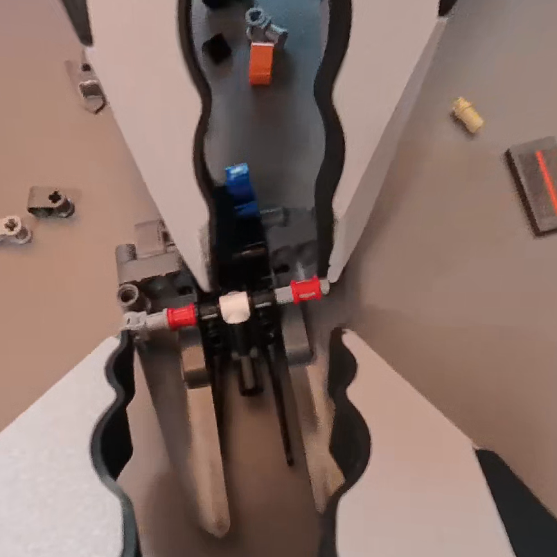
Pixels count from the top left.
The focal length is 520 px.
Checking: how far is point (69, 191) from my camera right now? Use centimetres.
19.6 centimetres

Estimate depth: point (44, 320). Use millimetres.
176 millimetres

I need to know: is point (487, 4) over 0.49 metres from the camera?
no

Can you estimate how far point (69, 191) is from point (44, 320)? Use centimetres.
5.0 centimetres

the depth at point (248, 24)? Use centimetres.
21.2 centimetres

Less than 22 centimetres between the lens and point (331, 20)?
yes

